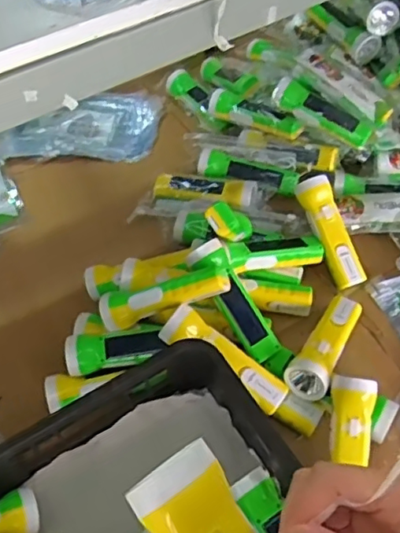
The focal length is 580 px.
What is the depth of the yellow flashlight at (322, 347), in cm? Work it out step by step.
Opposite edges: (349, 298), (299, 397)
True size: about 14.6 cm
Size in the image = sqrt((349 - 299)^2 + (397 - 298)^2) = 111 px
Depth = focal length * true size / size in the image = 580 * 14.6 / 111 = 76.3 cm
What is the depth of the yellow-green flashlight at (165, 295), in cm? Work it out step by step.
Opposite edges: (100, 315), (230, 281)
True size: about 17.2 cm
Size in the image = sqrt((230 - 100)^2 + (315 - 281)^2) = 134 px
Depth = focal length * true size / size in the image = 580 * 17.2 / 134 = 74.4 cm
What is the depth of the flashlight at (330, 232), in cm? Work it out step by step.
Opposite edges: (308, 177), (354, 286)
True size: about 17.4 cm
Size in the image = sqrt((354 - 308)^2 + (286 - 177)^2) = 118 px
Depth = focal length * true size / size in the image = 580 * 17.4 / 118 = 85.5 cm
